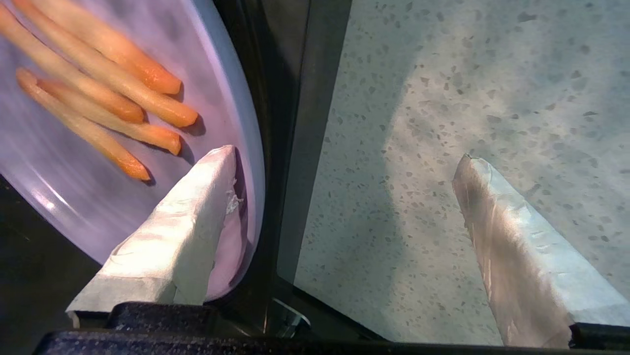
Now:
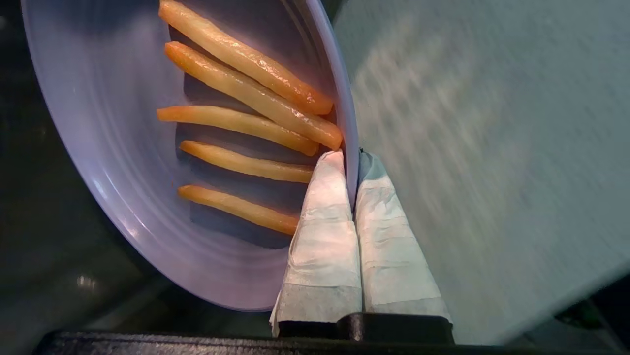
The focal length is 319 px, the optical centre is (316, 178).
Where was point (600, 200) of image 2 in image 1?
out of view
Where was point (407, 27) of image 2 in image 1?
[468, 23]
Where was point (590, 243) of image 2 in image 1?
out of view
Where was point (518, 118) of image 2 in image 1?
out of view
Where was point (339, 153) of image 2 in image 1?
moved
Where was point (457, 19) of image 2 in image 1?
out of view
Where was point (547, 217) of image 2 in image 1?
out of view
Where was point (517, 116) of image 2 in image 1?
out of view
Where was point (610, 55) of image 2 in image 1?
out of view
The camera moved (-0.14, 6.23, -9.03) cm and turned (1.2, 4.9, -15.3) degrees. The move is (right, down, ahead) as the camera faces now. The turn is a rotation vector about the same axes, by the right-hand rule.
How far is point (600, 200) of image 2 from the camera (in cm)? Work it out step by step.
In image 1: out of view, so can't triangulate
Depth ≈ 19.2 cm
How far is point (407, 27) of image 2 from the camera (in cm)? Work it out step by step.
In image 1: (468, 23)
Lens distortion: small
With the camera's turn undone = (468, 23) rotated by (-1.2, -4.9, 15.3) degrees = (467, 77)
Shift in x = 467 - 407 = 60 px
Pixels from centre = 467 - 316 = 151 px
Depth = (focal length · move right - pixels from centre · move ahead) / shift = (319 · (-0.14) - 151 · (-9.03)) / 60 = (-44.66 - (-1363.53)) / 60 = 1318.87 / 60 = 22.0 cm
